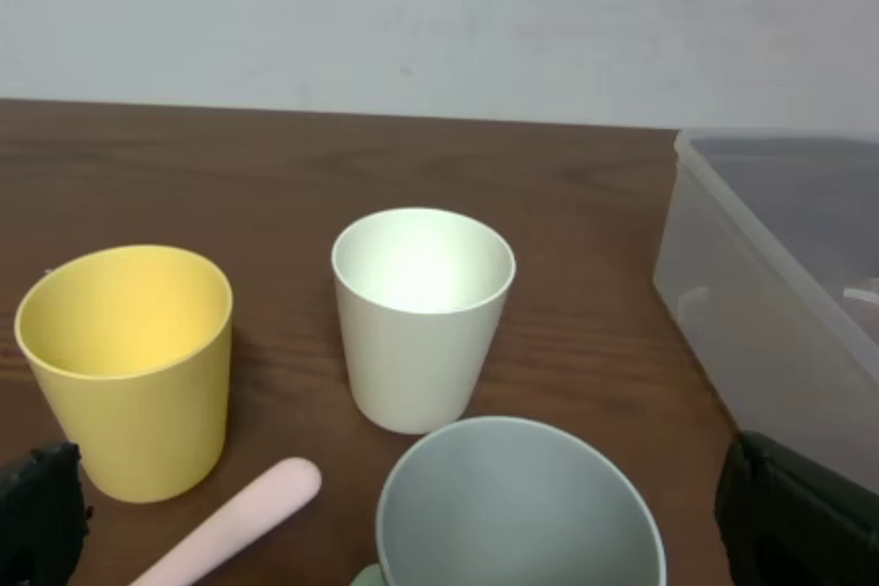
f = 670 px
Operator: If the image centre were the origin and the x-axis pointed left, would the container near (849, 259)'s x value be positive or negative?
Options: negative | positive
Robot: negative
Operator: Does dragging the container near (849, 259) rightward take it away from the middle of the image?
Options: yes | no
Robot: yes
